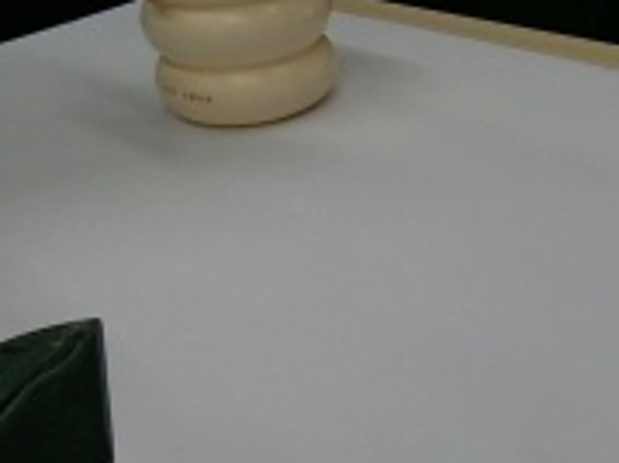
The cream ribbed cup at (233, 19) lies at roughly 38.8 cm from the camera.
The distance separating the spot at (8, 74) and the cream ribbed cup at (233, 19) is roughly 23.0 cm.
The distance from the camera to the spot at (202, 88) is 40.9 cm.
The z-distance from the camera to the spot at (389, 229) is 31.7 cm.
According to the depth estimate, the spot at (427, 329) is 25.8 cm from the camera.
